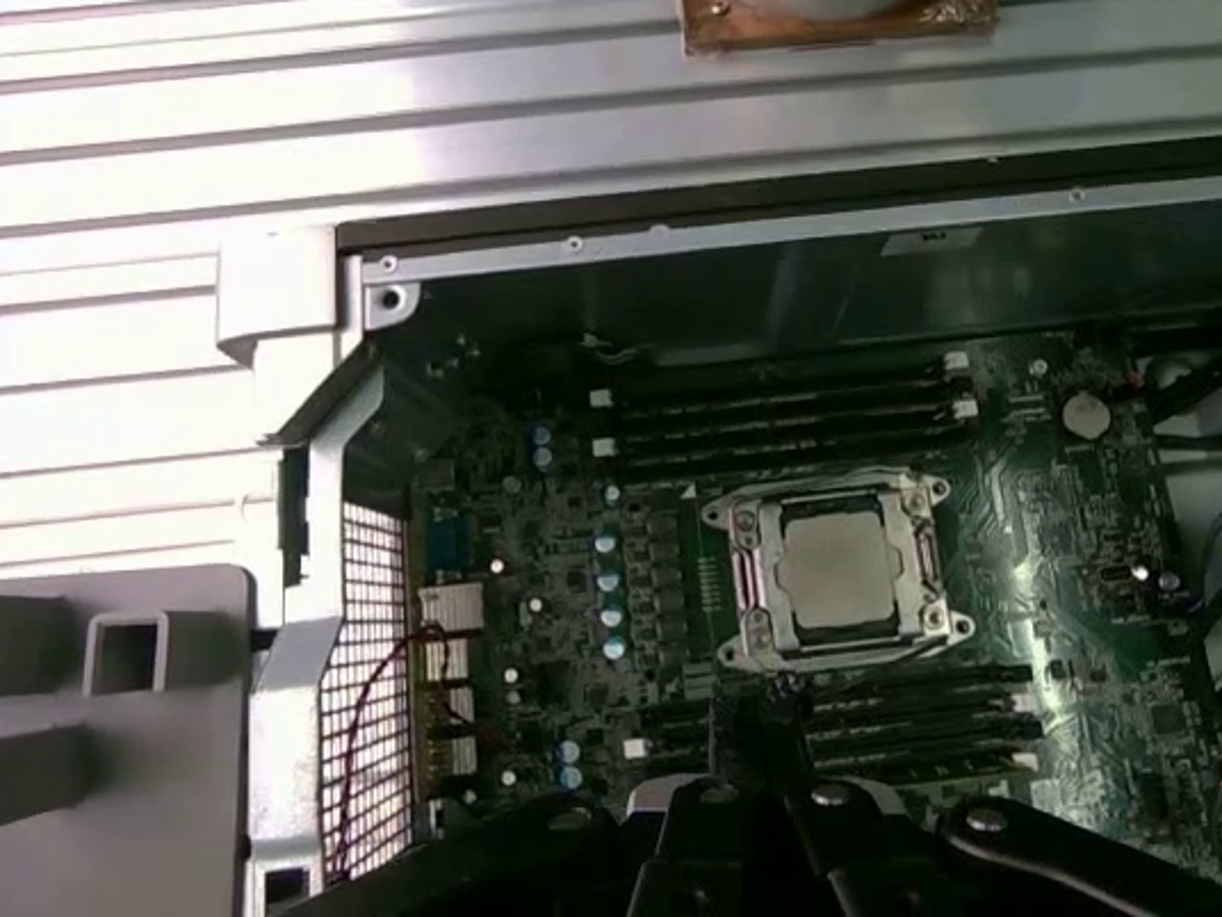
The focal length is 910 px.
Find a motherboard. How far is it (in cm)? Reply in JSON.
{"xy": [929, 530], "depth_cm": 37.0}
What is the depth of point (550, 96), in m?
0.438
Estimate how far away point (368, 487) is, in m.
0.301
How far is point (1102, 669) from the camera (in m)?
0.361
